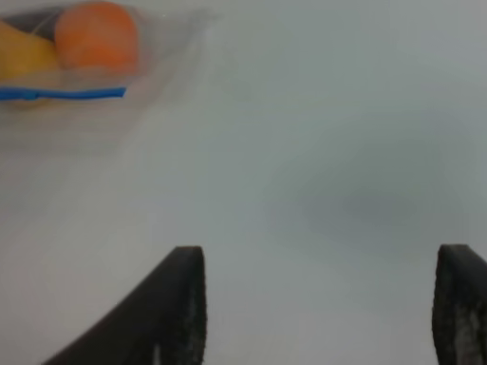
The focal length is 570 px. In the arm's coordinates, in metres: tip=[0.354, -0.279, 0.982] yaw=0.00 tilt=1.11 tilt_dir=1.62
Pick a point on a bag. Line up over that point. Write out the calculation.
Bag: at (84, 51)
Going straight down, the gripper lands: below the picture
Offset right in the picture ≈ -0.207 m
Offset up in the picture ≈ 0.334 m
Picture right, in the arm's axes = (cos(yaw), sin(yaw)) = (cos(0.00), sin(0.00)) = (1.000, 0.000)
Picture up, in the arm's axes = (-sin(yaw), cos(yaw)) = (0.000, 1.000)
Move = offset right × picture right + offset up × picture up = -0.207 × (1.000, 0.000) + 0.334 × (0.000, 1.000) = (-0.207, 0.334) m
Target = tip + move = (0.354, -0.279) + (-0.207, 0.334) = (0.147, 0.055) m
Length of the move = √((-0.207)² + 0.334²) = 0.393 m
Lined up before the move (within 0.02 m)? 0.393 ≥ 0.02, so no
